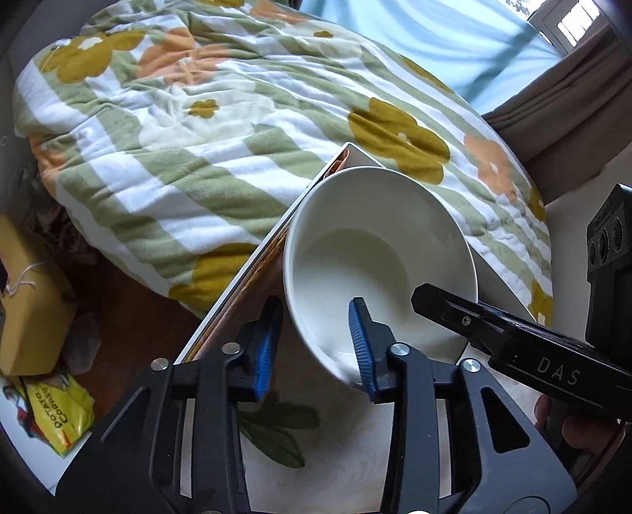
Question: What is the true 3D distance from the point at 321,135 to the point at 379,275? Answer in m. Roughly is fine.
Answer: 0.35m

Question: The point at 181,222 and the point at 371,375: which one is nearer to the camera?
Answer: the point at 371,375

Question: From where this photo was taken, how far away is the point at 379,275? Answer in m. Roughly is fine.
Answer: 0.14m

Question: How much distance separates the camera from the point at 321,135? Answer in m. Roughly is fine.
Answer: 0.42m

Question: I want to know how far the point at 473,163 is from the camera. Answer in m. Roughly is fine.
Answer: 0.56m

Question: Which one's further back, the point at 505,368 or the point at 433,138?
Answer: the point at 433,138

